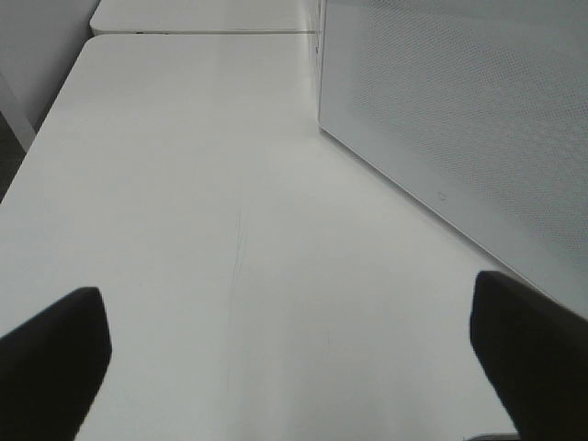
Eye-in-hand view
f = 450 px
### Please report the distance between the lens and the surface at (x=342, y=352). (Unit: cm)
37.2

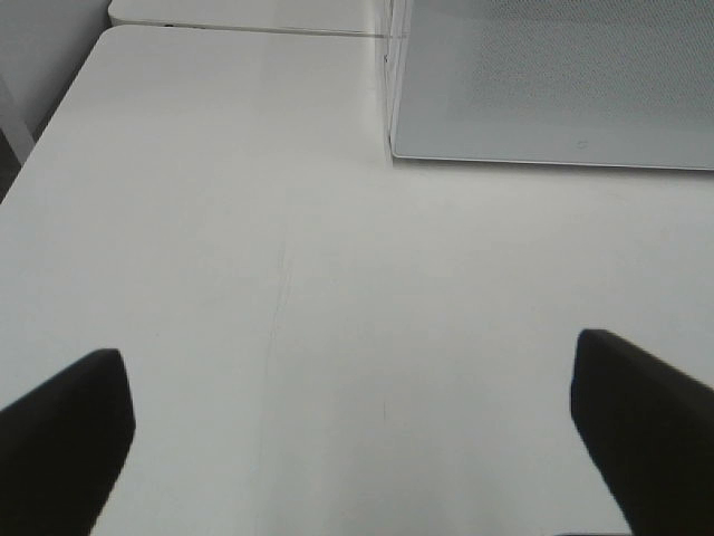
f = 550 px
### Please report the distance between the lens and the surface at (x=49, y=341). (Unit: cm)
40.0

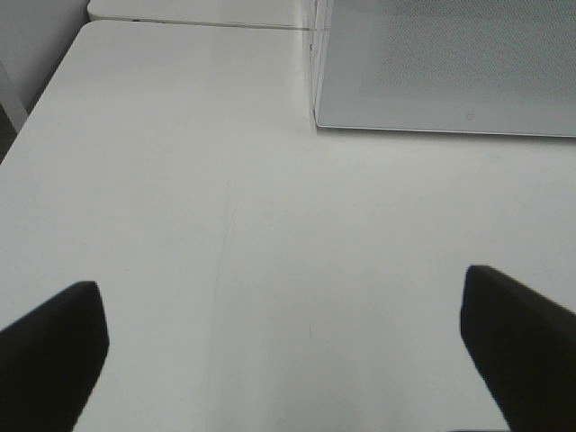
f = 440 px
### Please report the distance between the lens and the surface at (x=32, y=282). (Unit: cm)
39.6

